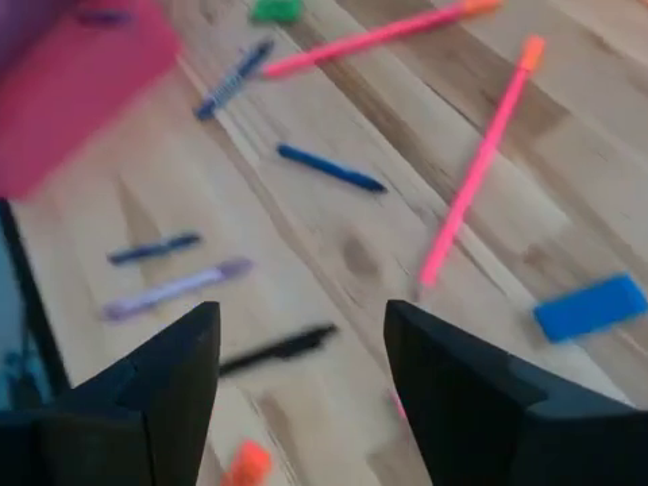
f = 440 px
the blue eraser seen at (590, 307) lateral side = right
fingertips to the blue eraser seen at (590, 307) along approach axis (cm) = 10.4
